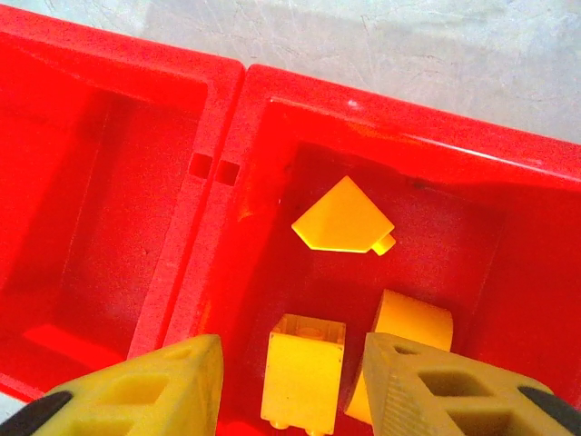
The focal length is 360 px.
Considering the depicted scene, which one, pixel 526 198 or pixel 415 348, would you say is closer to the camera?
pixel 415 348

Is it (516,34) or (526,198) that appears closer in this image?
(526,198)

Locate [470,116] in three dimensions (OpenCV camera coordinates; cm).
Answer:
(8.6, -4.8, 16.5)

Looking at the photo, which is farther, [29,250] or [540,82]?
[29,250]

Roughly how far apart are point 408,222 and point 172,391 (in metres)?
0.137

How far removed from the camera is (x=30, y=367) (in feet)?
0.583

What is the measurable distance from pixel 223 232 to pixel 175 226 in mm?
16

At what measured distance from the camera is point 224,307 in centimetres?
13.3

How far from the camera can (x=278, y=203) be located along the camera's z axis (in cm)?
15.7

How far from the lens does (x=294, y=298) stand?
181 mm

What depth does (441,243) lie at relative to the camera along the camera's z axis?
0.552ft

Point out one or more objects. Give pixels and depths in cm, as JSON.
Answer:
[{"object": "square yellow lego", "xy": [304, 372], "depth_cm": 14.8}]

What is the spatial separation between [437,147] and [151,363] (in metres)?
0.091

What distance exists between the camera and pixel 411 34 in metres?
0.172

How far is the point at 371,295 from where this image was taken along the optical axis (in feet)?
0.570

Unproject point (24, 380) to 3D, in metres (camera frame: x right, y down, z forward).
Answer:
(-0.126, 0.078, 0.170)

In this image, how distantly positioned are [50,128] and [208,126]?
11.5cm

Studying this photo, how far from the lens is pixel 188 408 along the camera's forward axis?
0.212 feet
